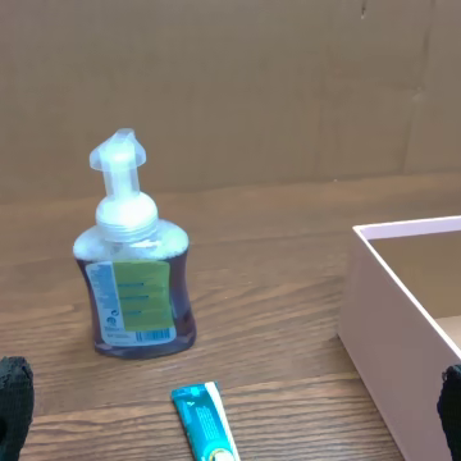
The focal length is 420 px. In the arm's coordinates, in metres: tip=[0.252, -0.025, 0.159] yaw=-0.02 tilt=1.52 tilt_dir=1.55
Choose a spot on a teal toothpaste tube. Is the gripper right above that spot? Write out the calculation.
Teal toothpaste tube: pixel (196, 398)
Going straight down, the gripper lands: below the picture
Error right in the picture ≈ -0.029 m
Error up in the picture ≈ 0.128 m
Picture right, in the arm's axes = (cos(yaw), sin(yaw)) = (cos(-0.02), sin(-0.02)) = (1.000, -0.020)
Picture up, in the arm's axes = (-sin(yaw), cos(yaw)) = (0.020, 1.000)
Move = error right × picture right + error up × picture up = -0.029 × (1.000, -0.020) + 0.128 × (0.020, 1.000) = (-0.026, 0.129) m
Target = tip + move = (0.252, -0.025) + (-0.026, 0.129) = (0.226, 0.104) m
Length of the move = √((-0.026)² + 0.129²) = 0.132 m
Lined up (within 0.02 m)? 0.132 ≥ 0.02, so no
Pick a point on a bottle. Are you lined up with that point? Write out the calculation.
Bottle: pixel (131, 249)
Going straight down, the gripper lands: below the picture
Error right in the picture ≈ -0.071 m
Error up in the picture ≈ 0.173 m
Picture right, in the arm's axes = (cos(yaw), sin(yaw)) = (cos(-0.02), sin(-0.02)) = (1.000, -0.020)
Picture up, in the arm's axes = (-sin(yaw), cos(yaw)) = (0.020, 1.000)
Move = error right × picture right + error up × picture up = -0.071 × (1.000, -0.020) + 0.173 × (0.020, 1.000) = (-0.068, 0.174) m
Target = tip + move = (0.252, -0.025) + (-0.068, 0.174) = (0.184, 0.149) m
Length of the move = √((-0.068)² + 0.174²) = 0.187 m
Lined up (within 0.02 m)? 0.187 ≥ 0.02, so no
